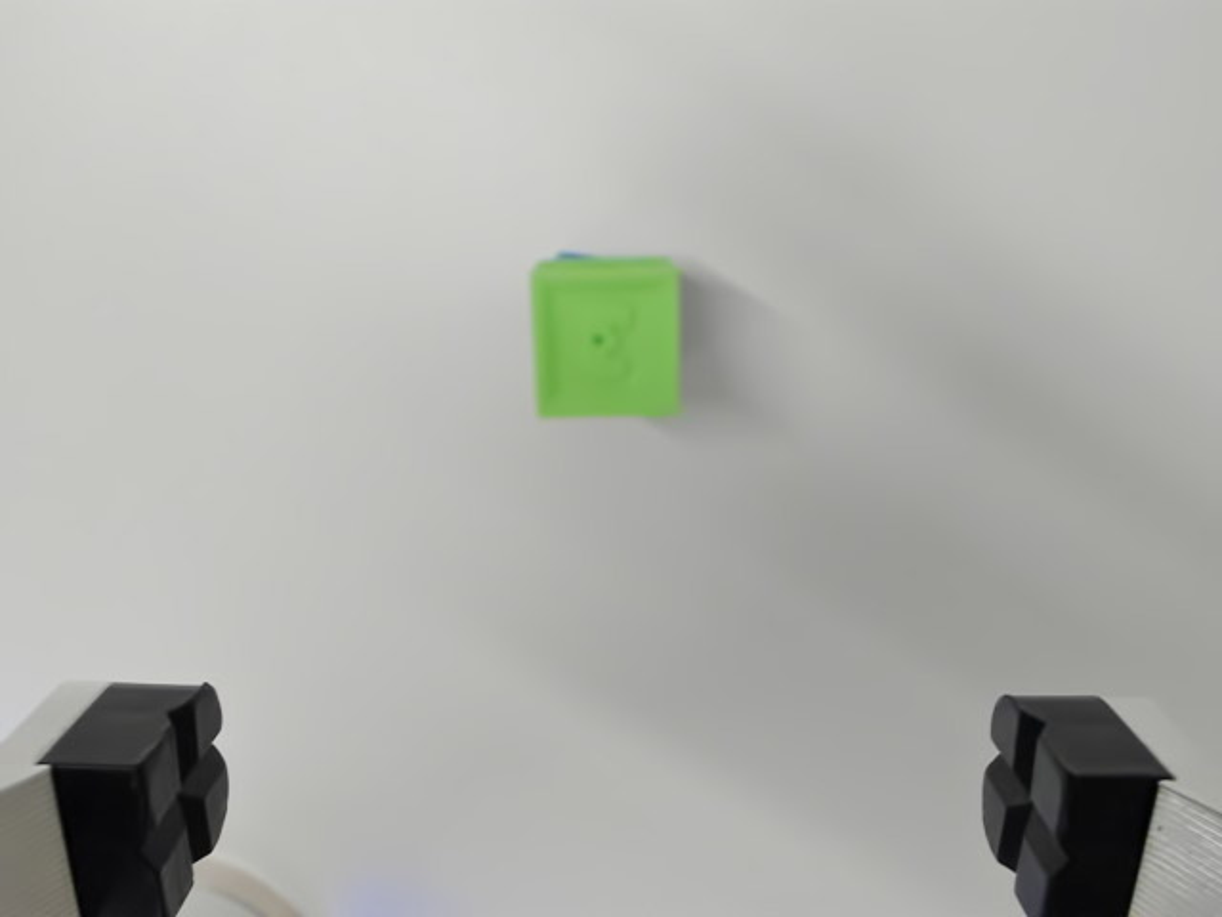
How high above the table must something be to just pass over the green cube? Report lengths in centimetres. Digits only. 10.2
